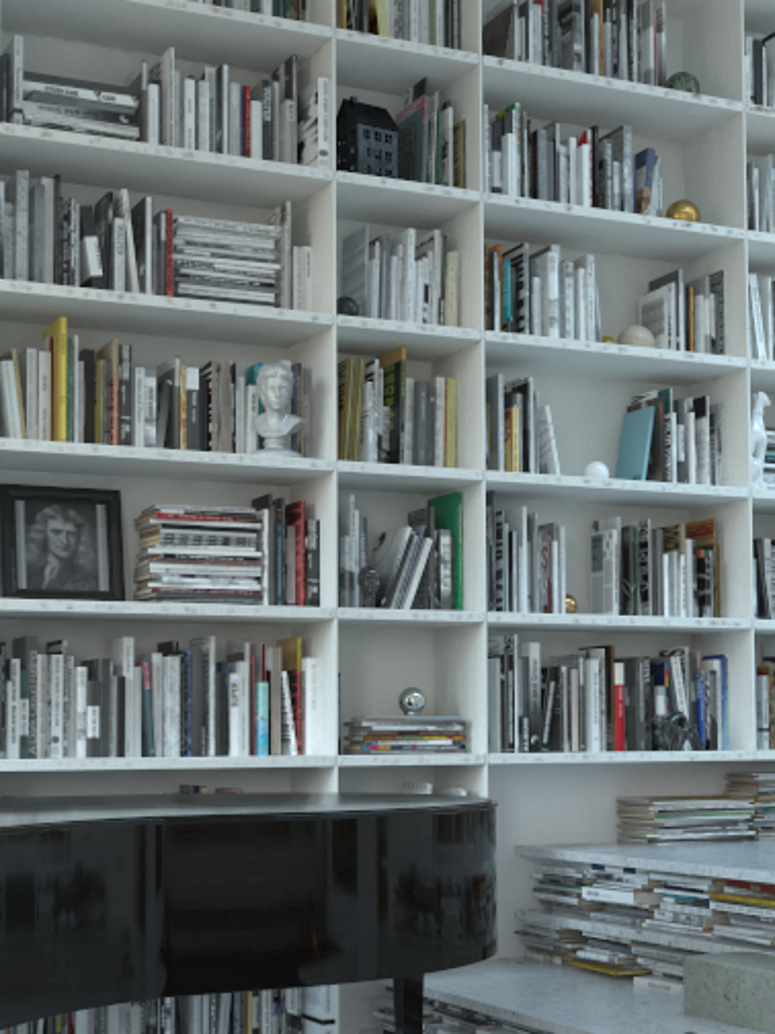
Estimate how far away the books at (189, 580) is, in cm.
458.1
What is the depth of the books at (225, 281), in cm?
464.4
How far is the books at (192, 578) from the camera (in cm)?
458.0
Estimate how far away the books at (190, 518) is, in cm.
457.9
